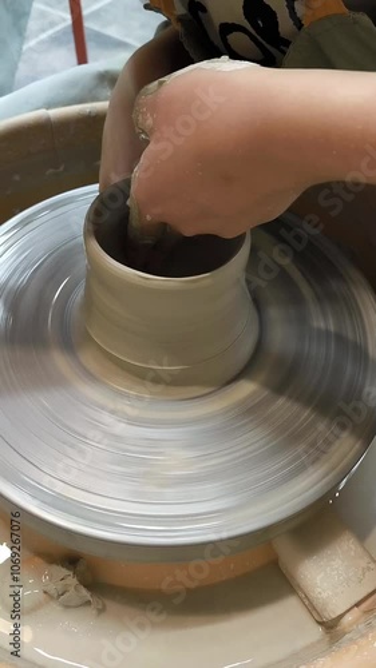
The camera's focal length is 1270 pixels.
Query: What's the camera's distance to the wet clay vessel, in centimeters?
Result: It's about 80.3 cm away.
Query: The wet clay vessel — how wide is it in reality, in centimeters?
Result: Around 11.8 cm across.
